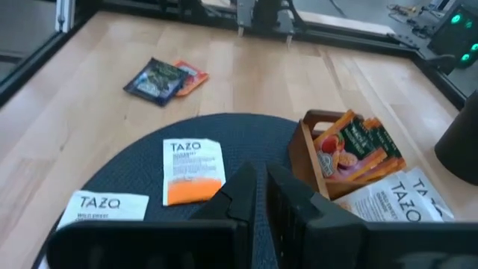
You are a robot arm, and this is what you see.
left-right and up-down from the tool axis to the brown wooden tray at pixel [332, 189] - Right: 3.2 inches / down: 3.1 inches.
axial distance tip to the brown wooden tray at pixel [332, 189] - 4.2 inches.
